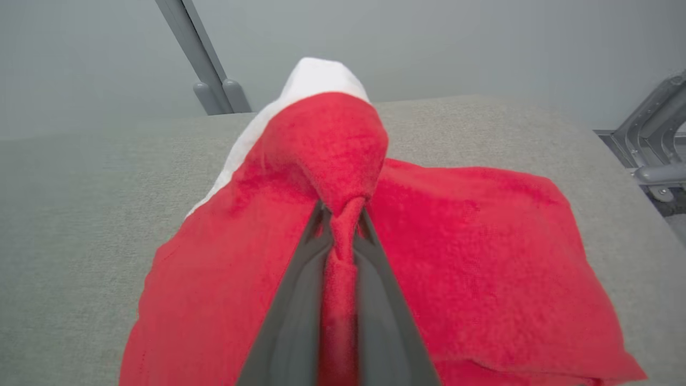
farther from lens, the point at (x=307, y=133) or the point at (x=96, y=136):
the point at (x=96, y=136)
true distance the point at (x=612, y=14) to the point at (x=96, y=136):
0.86m
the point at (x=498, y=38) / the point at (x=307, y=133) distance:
0.58m
